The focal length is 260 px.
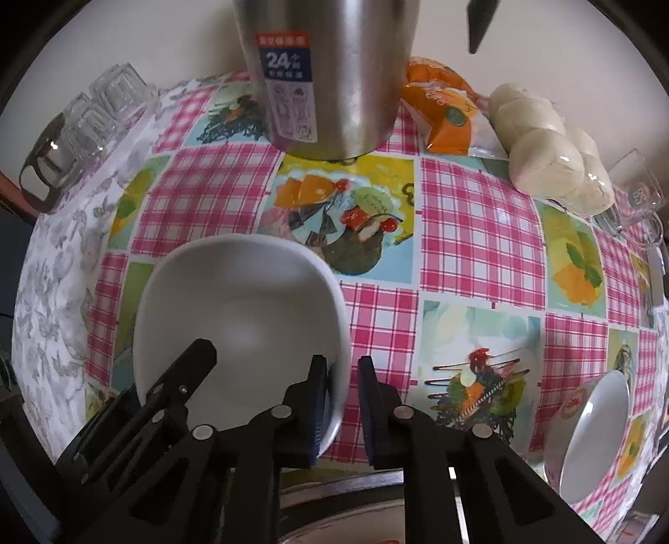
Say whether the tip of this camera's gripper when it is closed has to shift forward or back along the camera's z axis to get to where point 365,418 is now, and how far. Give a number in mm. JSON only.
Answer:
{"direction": "back", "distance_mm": 47}

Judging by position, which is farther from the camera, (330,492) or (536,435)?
(536,435)

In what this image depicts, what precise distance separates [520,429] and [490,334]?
9.0 centimetres

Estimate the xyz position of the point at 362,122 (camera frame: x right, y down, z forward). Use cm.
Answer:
(1.8, -13.1, 16.4)

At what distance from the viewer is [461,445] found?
0.063 metres

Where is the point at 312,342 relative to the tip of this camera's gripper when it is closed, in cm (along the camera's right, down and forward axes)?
(-1.7, -0.8, 2.4)

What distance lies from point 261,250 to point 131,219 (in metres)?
0.187

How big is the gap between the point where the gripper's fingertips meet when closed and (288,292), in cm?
5.0

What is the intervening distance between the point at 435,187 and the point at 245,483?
222 mm

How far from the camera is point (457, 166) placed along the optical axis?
0.196m

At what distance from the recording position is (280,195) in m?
0.187

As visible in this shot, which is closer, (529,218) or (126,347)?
(126,347)

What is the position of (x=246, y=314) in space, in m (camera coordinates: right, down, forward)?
(-0.059, 0.012, 0.155)

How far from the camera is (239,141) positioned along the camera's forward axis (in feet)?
0.668

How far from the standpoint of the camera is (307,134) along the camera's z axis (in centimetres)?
17.0

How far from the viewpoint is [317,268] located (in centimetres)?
10.9

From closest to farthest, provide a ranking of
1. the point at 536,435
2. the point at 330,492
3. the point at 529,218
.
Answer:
the point at 330,492 → the point at 536,435 → the point at 529,218

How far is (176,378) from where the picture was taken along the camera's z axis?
0.103m

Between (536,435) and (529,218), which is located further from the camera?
(529,218)

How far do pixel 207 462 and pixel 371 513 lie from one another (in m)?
0.094

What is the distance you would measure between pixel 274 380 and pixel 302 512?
0.084 metres

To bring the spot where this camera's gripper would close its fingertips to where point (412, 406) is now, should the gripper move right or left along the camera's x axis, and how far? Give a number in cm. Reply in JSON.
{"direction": "right", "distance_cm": 4.8}

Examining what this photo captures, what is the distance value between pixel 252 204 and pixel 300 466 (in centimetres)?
18.1

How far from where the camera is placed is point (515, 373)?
159mm

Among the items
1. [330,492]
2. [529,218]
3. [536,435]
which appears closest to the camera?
[330,492]

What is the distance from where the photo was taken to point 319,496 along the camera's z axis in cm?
9.1

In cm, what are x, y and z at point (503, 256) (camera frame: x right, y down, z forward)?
(13.3, -3.1, 17.7)
